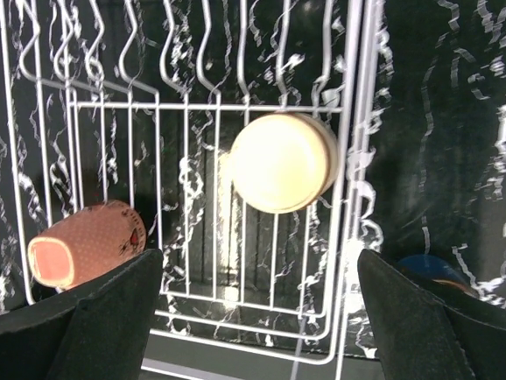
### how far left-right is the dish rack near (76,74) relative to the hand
197 millimeters to the left

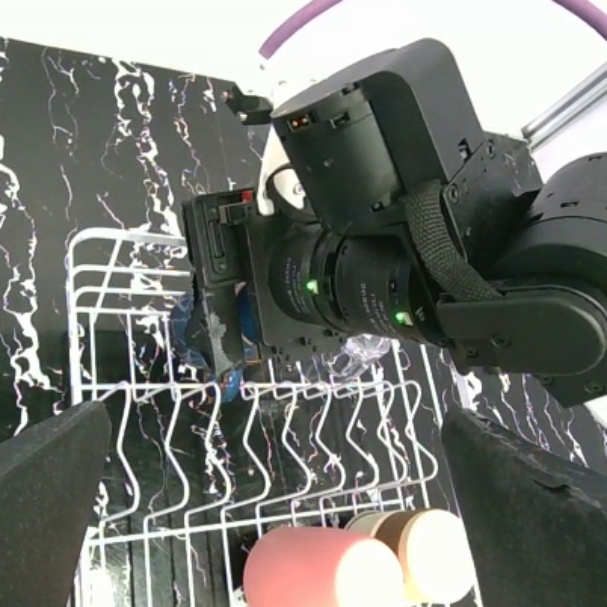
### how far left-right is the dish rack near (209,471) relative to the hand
59 millimeters to the left

